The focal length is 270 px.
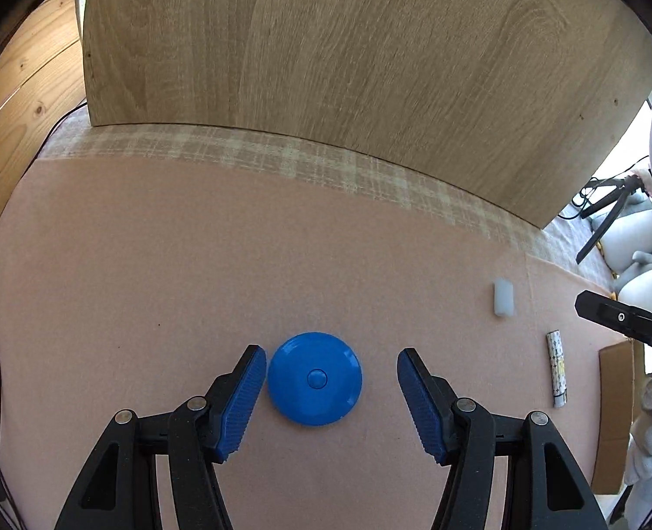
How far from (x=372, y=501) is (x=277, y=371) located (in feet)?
0.344

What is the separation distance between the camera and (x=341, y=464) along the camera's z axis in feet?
0.402

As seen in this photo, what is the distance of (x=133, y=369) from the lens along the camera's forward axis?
0.380 feet

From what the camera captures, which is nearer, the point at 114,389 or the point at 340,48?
the point at 114,389

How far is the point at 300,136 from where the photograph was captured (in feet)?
0.709

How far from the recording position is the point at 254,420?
0.124 m

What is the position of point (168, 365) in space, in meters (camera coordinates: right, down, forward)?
(-0.088, 0.055, 0.123)

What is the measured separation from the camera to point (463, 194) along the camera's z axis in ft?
0.824

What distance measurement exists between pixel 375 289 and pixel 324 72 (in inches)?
6.57

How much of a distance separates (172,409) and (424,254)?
201mm

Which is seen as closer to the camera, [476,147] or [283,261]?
[283,261]

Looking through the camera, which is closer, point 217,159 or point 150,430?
point 150,430

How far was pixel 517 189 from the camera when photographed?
0.239 metres

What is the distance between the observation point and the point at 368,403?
0.142m

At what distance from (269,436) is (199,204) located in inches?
6.00

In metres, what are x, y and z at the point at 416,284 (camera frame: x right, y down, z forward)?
(0.065, 0.014, 0.185)

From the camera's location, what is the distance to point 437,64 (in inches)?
5.89

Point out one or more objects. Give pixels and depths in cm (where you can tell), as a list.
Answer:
- cardboard box [615,413]
- large wooden board [352,78]: 17.0 cm
- tube [557,367]
- round blue disc [314,379]: 12.8 cm
- white block [503,296]: 19.1 cm
